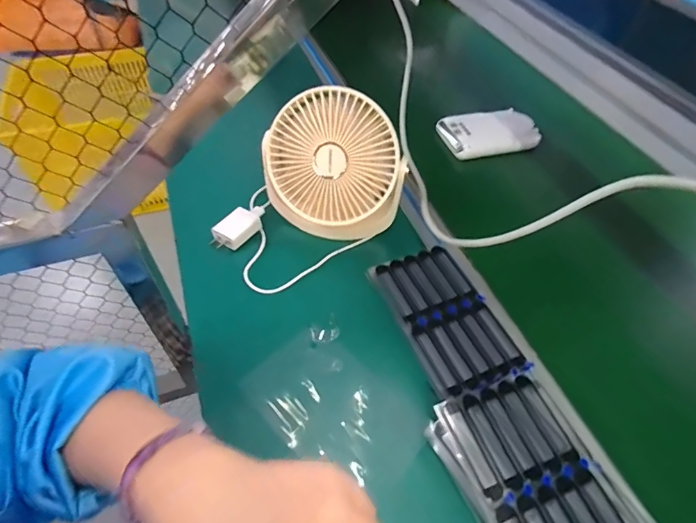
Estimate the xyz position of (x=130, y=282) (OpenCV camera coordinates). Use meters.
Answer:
(-0.202, 0.019, 0.384)

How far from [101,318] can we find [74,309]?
27 mm

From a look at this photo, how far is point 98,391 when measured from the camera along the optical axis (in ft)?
0.899

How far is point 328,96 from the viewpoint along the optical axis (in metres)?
0.433

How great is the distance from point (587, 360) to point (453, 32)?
35.58 inches

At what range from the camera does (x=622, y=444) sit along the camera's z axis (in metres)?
0.610

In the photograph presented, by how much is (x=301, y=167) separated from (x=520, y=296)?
1.619ft

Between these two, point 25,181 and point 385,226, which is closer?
point 25,181

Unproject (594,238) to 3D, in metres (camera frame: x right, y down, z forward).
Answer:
(0.421, -0.040, 0.703)

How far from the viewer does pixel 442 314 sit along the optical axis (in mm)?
441

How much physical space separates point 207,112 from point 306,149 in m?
0.195

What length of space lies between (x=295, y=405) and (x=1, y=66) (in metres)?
0.346

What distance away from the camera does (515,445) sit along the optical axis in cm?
35.1

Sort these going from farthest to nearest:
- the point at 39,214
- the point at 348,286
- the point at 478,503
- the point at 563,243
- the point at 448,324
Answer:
the point at 563,243, the point at 348,286, the point at 448,324, the point at 478,503, the point at 39,214

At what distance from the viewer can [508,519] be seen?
0.316 m

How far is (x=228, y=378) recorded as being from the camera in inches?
17.39

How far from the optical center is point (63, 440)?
0.255m

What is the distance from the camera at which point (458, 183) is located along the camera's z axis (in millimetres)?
644

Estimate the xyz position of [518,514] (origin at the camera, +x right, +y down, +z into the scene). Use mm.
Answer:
(131, 194, 317)

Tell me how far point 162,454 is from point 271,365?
0.200m

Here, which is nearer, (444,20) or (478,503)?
(478,503)

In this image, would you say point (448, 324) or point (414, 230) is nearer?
point (448, 324)

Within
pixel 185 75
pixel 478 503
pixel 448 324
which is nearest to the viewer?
pixel 185 75
